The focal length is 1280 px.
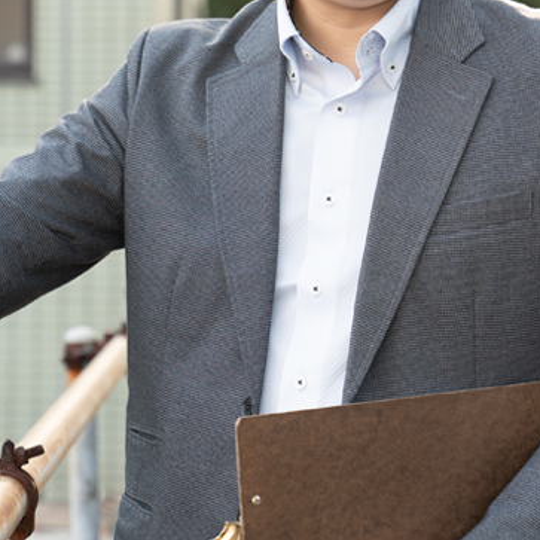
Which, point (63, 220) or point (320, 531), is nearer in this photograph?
point (320, 531)

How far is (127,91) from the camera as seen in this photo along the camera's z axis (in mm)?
1650

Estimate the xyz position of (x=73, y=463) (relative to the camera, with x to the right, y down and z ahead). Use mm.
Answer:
(-442, 435, 2894)

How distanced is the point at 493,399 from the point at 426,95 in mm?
357

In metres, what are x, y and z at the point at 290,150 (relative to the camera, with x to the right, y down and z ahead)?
(0.03, -0.15, 1.57)

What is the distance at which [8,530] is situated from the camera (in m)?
1.48

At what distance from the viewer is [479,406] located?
4.57 feet

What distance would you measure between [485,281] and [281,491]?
329mm

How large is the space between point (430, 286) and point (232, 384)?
25cm

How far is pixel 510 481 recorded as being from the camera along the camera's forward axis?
1.42m

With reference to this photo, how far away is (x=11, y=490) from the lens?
1.54m

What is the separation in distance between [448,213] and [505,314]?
0.42ft

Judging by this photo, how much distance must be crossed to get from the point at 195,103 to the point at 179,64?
0.08 meters

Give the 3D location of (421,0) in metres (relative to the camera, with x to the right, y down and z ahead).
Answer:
(0.19, -0.33, 1.57)

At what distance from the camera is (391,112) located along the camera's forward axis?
5.06 ft

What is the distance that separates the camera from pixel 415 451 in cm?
137

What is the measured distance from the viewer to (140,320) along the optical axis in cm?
159

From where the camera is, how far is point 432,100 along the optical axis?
149 centimetres

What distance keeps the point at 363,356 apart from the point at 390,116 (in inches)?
11.9

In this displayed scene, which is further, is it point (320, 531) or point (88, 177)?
point (88, 177)
